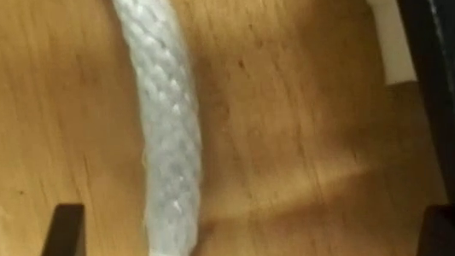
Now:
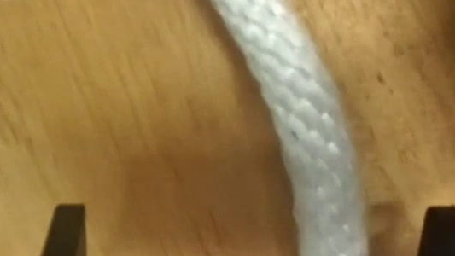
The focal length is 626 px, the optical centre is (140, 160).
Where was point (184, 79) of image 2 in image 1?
[76, 37]
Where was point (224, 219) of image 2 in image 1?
[94, 162]
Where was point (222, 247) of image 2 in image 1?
[89, 186]
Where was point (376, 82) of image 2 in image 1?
[237, 66]
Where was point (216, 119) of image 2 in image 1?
[99, 75]
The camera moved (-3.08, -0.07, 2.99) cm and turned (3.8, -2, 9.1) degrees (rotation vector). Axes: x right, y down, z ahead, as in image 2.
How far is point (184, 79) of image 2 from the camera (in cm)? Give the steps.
Same point in image 1: (76, 37)
Lens distortion: small
With the camera's turn undone = (76, 37) rotated by (-3.8, 2, -9.1) degrees = (83, 90)
Shift in x = 83 - 184 = -101 px
Pixels from centre = 83 - 140 = -57 px
Depth = (focal length * move right - pixels from centre * move ahead) / shift = (626 * (-3.08) - (-57) * 2.99) / (-101) = (-1928.08 - (-170.43)) / (-101) = -1757.65 / (-101) = 17.4 cm
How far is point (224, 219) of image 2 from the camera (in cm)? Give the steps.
Same point in image 1: (94, 162)
Lens distortion: small
With the camera's turn undone = (94, 162) rotated by (-3.8, 2, -9.1) degrees = (120, 209)
Shift in x = 120 - 224 = -104 px
Pixels from centre = 120 - 140 = -20 px
Depth = (focal length * move right - pixels from centre * move ahead) / shift = (626 * (-3.08) - (-20) * 2.99) / (-104) = (-1928.08 - (-59.8)) / (-104) = -1868.28 / (-104) = 18.0 cm
